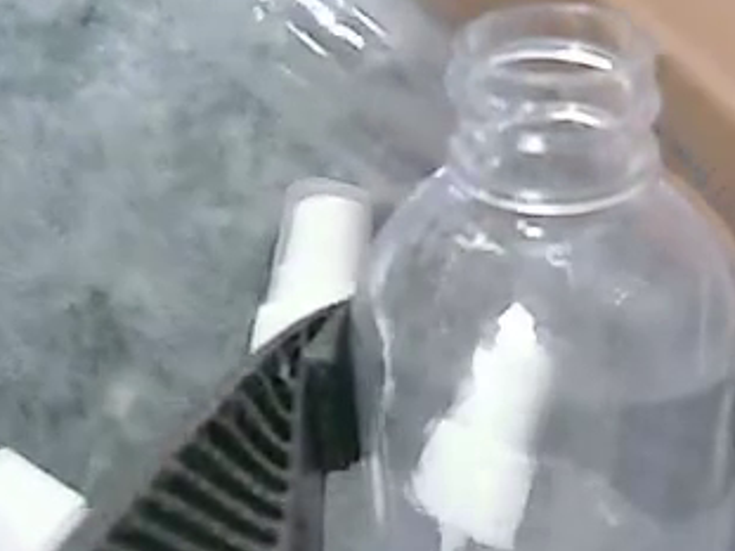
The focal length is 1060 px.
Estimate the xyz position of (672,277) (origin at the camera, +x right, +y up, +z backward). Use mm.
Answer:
(32, -1, -111)

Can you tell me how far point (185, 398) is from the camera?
0.717 ft

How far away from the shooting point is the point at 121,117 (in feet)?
0.78

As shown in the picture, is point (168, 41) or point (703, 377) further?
point (168, 41)

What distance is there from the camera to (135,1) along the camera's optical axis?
249 millimetres

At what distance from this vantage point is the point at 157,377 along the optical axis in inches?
8.66

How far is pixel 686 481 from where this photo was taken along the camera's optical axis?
0.11 m

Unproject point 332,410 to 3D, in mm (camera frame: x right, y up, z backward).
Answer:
(-4, -15, -122)

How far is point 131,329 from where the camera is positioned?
8.79 inches

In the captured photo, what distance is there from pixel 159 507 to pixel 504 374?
3.5 cm

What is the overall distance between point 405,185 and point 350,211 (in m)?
0.02

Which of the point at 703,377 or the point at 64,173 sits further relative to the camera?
the point at 64,173

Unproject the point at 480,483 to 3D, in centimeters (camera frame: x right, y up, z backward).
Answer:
(1.2, -2.2, -11.6)

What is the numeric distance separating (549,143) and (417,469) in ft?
0.13

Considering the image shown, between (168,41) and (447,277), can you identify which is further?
(168,41)

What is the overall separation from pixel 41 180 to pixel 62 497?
67 mm

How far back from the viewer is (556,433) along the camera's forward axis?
11.1 cm

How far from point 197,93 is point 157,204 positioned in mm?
27

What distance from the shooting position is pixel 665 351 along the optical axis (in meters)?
0.11

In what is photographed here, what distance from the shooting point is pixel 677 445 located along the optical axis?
4.42 inches
